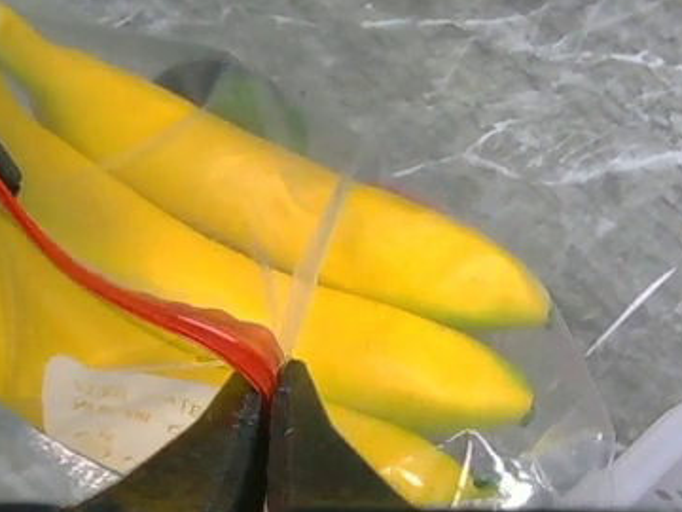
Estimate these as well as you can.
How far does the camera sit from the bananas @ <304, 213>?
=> I'd say 7.6 inches.
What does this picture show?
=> Your dark gripper is right over a clear plastic bag of yellow fruit, with a red strip running along the bag, on a grey marbled surface.
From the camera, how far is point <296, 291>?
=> Roughly 7.3 inches.
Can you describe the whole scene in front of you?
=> A transparent bag holding yellow bananas lies on a grey surface with white, marble-like veins. A red strip runs across the bag to the dark jaws at the bottom of the view, and a pale label with faint printing is visible near them. Part of something white shows at the lower right corner.
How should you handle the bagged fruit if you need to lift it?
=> Grip the bag firmly by its red strip and lift slowly, without squeezing the fruit.
